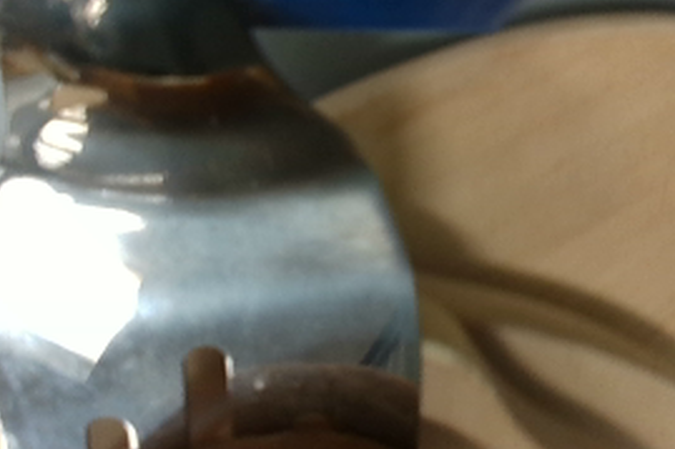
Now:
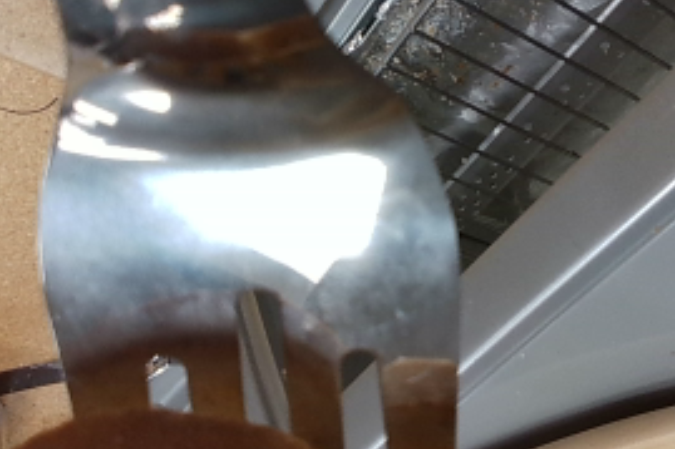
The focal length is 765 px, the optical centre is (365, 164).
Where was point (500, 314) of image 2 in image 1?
out of view
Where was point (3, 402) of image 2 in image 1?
out of view
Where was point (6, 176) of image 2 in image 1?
out of view
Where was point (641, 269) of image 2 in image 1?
out of view
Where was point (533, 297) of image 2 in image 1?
out of view
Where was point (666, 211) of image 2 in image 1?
out of view
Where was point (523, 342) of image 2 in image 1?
out of view
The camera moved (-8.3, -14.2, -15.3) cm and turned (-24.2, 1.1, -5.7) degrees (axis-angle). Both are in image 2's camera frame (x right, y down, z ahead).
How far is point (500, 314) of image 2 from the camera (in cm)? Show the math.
In image 1: out of view, so can't triangulate
Depth by eye ≈ 22.4 cm
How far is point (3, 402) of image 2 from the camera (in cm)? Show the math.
In image 1: out of view, so can't triangulate
Depth by eye ≈ 62.4 cm
